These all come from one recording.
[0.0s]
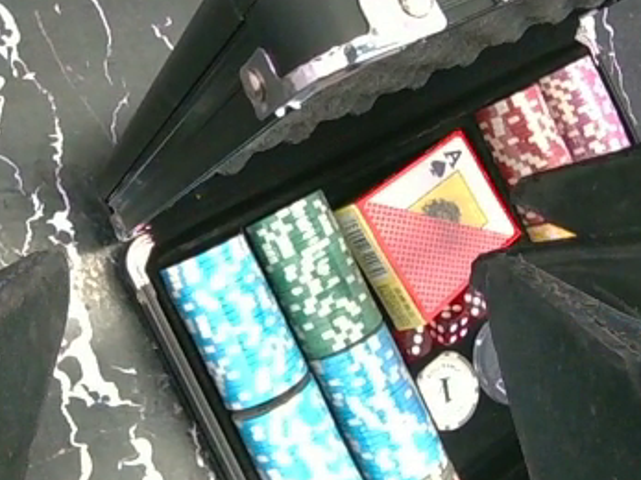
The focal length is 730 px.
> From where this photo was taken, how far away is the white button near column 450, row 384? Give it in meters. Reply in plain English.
Relative to the camera, the white button near column 450, row 384 sits at a depth of 0.385 meters.
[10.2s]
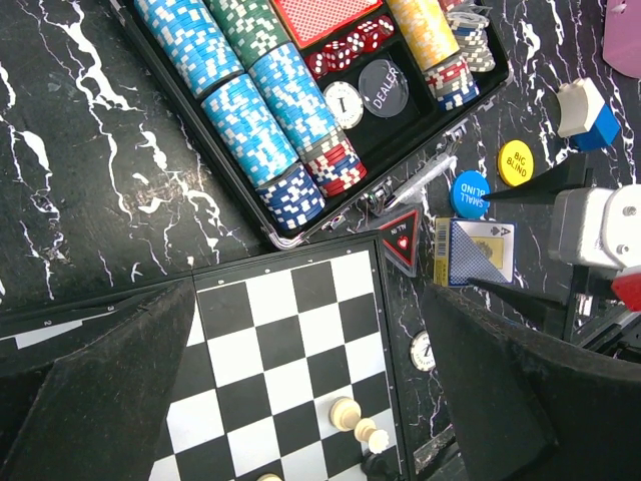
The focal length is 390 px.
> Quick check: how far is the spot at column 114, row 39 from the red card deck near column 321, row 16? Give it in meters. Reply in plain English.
A straight line from the spot at column 114, row 39 to the red card deck near column 321, row 16 would be 0.152 meters long.
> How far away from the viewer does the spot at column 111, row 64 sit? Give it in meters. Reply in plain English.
The distance between the lens and the spot at column 111, row 64 is 0.269 meters.
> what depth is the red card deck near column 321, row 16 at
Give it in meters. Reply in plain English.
The distance between the camera and the red card deck near column 321, row 16 comes out to 0.302 meters.
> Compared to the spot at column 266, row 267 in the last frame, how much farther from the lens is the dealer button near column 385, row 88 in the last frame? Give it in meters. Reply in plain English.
The dealer button near column 385, row 88 in the last frame sits deeper in the scene than the spot at column 266, row 267 in the last frame, by 0.051 meters.
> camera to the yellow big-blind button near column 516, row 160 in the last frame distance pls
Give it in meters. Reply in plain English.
The estimated depth of the yellow big-blind button near column 516, row 160 in the last frame from the camera is 0.425 meters.
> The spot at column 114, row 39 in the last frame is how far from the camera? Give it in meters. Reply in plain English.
Along the camera's viewing axis, the spot at column 114, row 39 in the last frame is 0.269 meters out.
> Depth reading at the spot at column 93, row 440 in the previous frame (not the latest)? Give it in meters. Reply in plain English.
The spot at column 93, row 440 in the previous frame (not the latest) lies at roughly 0.320 meters from the camera.
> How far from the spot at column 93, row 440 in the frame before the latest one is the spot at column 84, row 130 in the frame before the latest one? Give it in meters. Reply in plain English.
Taking depth into account, the spot at column 84, row 130 in the frame before the latest one and the spot at column 93, row 440 in the frame before the latest one are 0.139 meters apart.
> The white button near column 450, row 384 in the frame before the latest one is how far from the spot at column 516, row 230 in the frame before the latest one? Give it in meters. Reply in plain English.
The white button near column 450, row 384 in the frame before the latest one lies at a distance from the spot at column 516, row 230 in the frame before the latest one of about 0.089 meters.
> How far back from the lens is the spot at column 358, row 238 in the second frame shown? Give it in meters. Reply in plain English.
Measured from the camera, the spot at column 358, row 238 in the second frame shown is 0.327 meters away.
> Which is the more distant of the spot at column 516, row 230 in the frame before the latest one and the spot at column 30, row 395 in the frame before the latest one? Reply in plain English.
Seen from the camera, of the spot at column 516, row 230 in the frame before the latest one and the spot at column 30, row 395 in the frame before the latest one the further one is the spot at column 516, row 230 in the frame before the latest one.
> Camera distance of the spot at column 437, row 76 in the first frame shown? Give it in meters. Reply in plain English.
The spot at column 437, row 76 in the first frame shown appears at a camera distance of 0.363 meters.
